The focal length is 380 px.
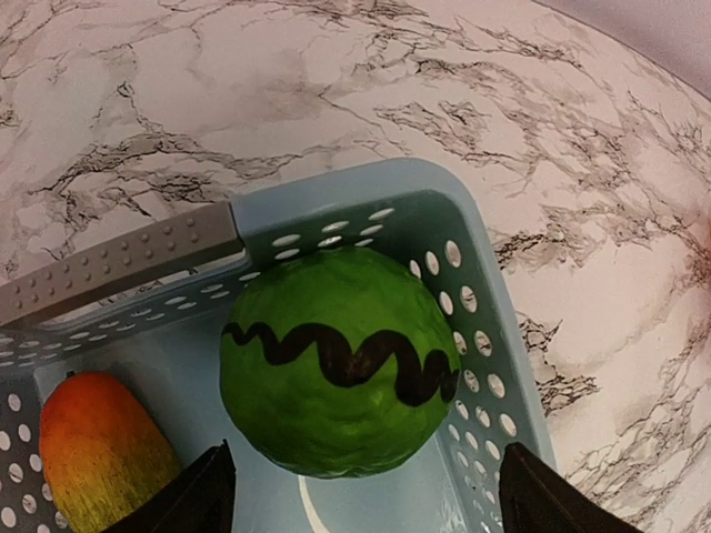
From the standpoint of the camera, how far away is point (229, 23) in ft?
0.614

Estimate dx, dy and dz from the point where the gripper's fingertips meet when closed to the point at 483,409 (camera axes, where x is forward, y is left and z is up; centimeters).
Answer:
(3.0, -4.2, 0.5)

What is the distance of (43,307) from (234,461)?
113mm

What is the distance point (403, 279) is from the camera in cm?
11.1

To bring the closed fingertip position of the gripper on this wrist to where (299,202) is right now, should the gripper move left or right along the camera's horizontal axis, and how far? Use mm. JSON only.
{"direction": "left", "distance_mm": 17}

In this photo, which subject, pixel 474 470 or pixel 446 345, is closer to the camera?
pixel 446 345

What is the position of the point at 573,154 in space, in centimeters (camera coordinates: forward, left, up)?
(22.4, -14.7, 8.3)

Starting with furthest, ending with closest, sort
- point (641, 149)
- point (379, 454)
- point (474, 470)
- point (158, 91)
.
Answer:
point (641, 149) > point (158, 91) > point (474, 470) > point (379, 454)

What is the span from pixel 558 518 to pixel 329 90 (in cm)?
21.1

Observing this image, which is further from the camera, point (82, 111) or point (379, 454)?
point (82, 111)

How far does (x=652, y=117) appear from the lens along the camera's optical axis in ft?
0.854

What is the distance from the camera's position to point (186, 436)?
14.9 centimetres

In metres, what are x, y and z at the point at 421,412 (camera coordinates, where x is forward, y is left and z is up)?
(0.096, -0.016, -0.038)

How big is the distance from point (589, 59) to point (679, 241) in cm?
17.6

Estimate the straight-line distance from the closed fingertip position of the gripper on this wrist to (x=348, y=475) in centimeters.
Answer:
1.4

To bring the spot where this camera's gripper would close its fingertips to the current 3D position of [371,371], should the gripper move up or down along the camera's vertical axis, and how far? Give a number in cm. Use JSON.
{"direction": "up", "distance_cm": 2.9}

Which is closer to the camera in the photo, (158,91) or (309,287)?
(309,287)

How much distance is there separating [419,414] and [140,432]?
0.108 meters

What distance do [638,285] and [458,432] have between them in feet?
0.605

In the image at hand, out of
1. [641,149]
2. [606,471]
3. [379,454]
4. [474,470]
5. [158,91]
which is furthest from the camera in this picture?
[641,149]

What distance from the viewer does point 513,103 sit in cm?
21.9

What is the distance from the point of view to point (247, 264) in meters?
0.115

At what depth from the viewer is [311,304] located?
0.316ft

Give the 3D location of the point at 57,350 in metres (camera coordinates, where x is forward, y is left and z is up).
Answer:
(0.120, 0.128, -0.032)

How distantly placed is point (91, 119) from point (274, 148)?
0.371 ft

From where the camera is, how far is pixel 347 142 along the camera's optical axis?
19.0 cm

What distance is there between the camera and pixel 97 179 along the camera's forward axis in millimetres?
160
